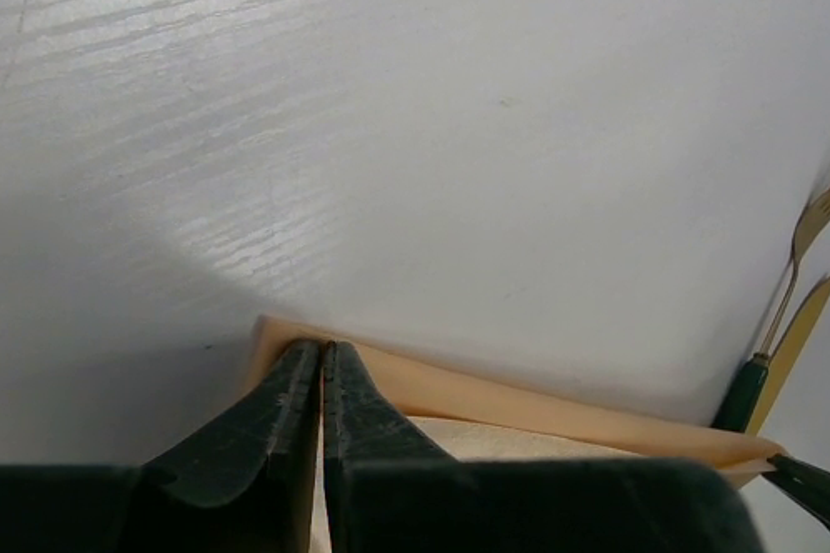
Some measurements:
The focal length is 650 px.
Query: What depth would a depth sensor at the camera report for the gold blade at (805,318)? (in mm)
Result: Around 321 millimetres
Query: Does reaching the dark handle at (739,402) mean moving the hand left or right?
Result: Right
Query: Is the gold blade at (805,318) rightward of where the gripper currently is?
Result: Yes
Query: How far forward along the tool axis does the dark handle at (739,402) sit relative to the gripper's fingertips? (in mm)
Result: Around 62 millimetres
